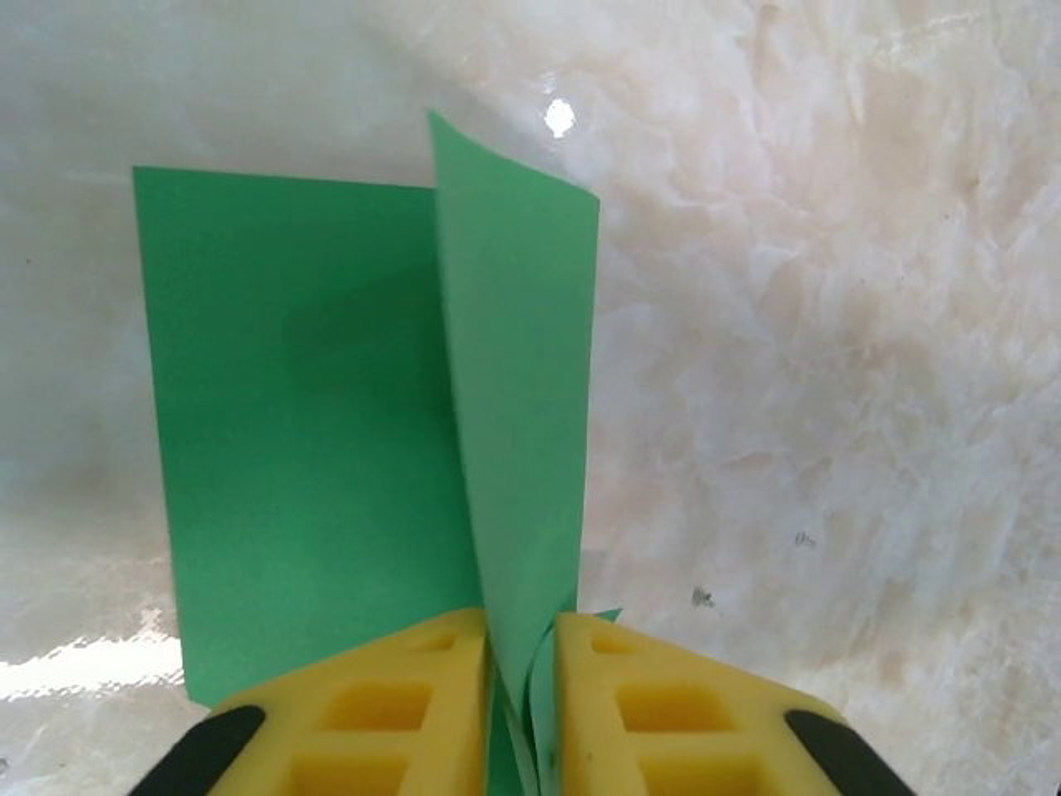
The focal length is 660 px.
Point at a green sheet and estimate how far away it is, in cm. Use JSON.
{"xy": [325, 473], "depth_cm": 13.2}
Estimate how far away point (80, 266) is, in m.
0.104
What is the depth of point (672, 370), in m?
0.181
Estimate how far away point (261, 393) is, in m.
0.122
